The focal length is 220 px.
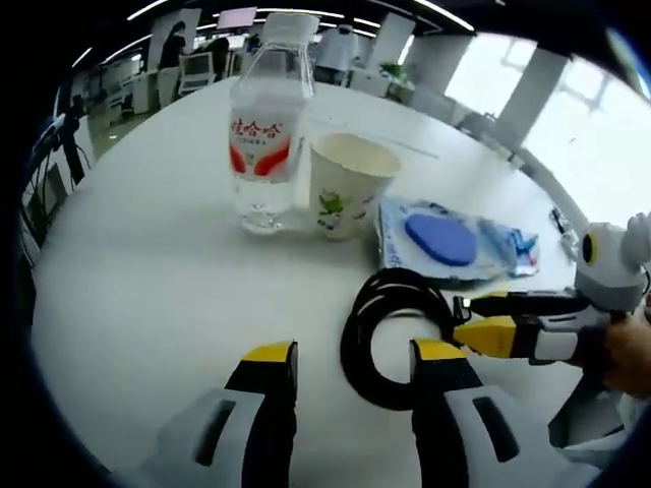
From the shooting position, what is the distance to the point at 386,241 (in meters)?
0.20

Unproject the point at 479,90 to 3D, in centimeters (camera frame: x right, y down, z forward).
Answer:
(217.4, -261.0, 227.6)

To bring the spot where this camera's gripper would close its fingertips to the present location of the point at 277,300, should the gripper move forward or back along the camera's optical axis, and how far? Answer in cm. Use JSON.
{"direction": "forward", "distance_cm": 3.0}

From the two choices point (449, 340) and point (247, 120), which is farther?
point (449, 340)

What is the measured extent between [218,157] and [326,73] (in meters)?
2.57

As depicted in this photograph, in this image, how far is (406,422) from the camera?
0.386 ft

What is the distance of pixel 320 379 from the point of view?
12.7 cm

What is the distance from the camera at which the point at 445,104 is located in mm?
1555

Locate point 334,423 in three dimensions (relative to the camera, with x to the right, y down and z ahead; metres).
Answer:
(-0.008, 0.114, 0.109)

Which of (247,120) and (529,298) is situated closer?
(247,120)

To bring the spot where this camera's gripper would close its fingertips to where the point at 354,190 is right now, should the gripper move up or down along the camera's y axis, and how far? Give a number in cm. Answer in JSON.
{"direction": "up", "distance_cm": 9.4}

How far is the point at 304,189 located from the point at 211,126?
26.4cm

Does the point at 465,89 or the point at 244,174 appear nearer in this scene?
the point at 244,174

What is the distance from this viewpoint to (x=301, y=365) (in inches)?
5.11

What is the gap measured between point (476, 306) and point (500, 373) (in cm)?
9.0

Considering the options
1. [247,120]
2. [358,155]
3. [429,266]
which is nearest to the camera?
[247,120]

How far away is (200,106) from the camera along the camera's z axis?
0.35 metres

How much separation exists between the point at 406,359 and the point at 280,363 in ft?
0.35

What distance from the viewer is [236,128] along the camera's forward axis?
0.348ft

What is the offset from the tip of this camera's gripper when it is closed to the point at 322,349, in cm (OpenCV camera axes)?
(-1.4, 1.9, 1.7)

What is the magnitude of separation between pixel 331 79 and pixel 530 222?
2.59m

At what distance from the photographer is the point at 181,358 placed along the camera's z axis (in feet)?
0.34

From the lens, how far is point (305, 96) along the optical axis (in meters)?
0.11

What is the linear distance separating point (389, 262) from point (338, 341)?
0.08m

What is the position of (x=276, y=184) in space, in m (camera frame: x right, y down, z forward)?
(-0.051, -0.048, 0.145)

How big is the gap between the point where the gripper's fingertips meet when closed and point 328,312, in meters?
0.04

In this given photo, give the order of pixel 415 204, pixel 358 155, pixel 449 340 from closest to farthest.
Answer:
1. pixel 449 340
2. pixel 358 155
3. pixel 415 204
